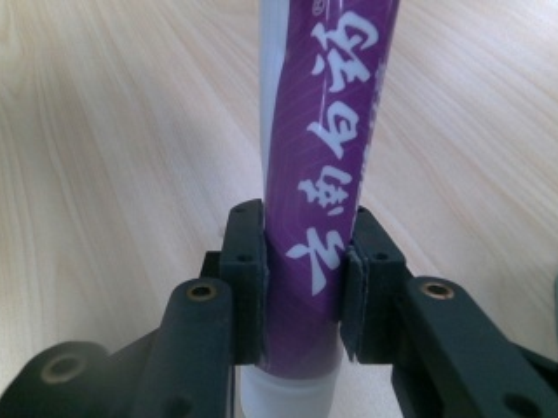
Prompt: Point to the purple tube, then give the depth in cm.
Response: (330, 157), 8 cm

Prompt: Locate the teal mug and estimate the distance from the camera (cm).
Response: teal mug not visible

